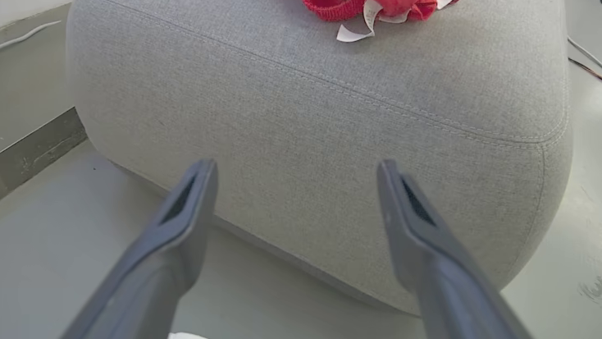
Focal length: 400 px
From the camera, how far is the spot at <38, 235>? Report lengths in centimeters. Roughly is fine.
53 centimeters
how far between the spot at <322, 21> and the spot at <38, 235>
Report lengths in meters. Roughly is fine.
0.47 meters
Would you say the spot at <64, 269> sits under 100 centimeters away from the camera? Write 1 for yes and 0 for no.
1
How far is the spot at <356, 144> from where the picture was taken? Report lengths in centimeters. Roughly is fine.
33 centimeters
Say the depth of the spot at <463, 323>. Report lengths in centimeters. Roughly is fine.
7 centimeters
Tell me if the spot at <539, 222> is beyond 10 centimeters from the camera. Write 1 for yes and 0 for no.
1
